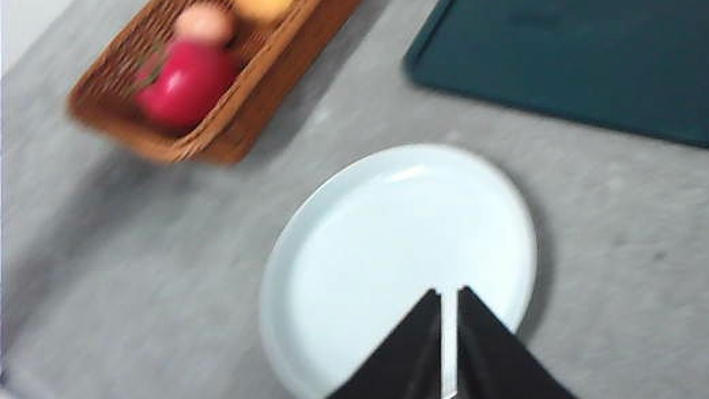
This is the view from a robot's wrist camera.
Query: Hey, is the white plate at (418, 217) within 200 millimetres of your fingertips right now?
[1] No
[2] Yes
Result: [1] No
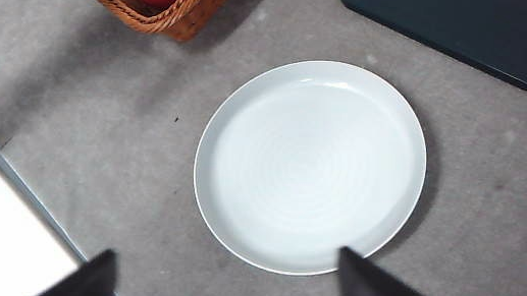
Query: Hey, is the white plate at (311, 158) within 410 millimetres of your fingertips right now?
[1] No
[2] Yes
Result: [2] Yes
